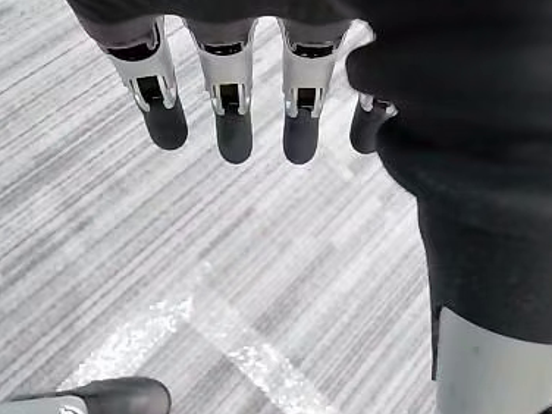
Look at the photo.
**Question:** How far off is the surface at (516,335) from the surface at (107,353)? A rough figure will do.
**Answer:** 0.54 m

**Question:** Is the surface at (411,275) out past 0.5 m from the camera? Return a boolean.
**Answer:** true

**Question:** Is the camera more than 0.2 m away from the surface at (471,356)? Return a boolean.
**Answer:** false

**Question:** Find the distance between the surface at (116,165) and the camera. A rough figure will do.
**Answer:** 0.61 m

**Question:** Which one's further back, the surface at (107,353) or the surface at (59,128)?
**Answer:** the surface at (59,128)

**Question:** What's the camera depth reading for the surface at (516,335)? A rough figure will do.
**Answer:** 0.07 m

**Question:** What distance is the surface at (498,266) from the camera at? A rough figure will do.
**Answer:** 0.07 m

